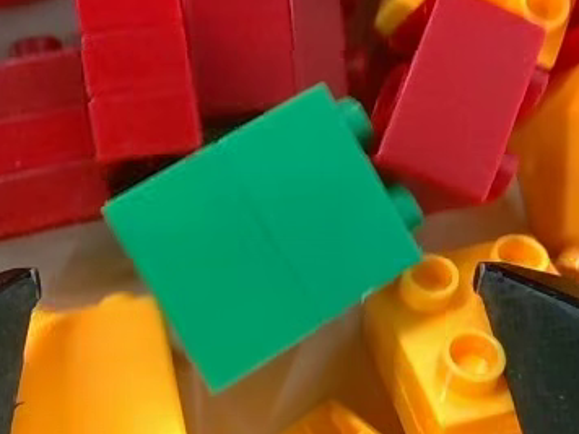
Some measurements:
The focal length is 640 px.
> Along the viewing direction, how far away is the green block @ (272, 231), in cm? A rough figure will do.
9
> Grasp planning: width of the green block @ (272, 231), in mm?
36
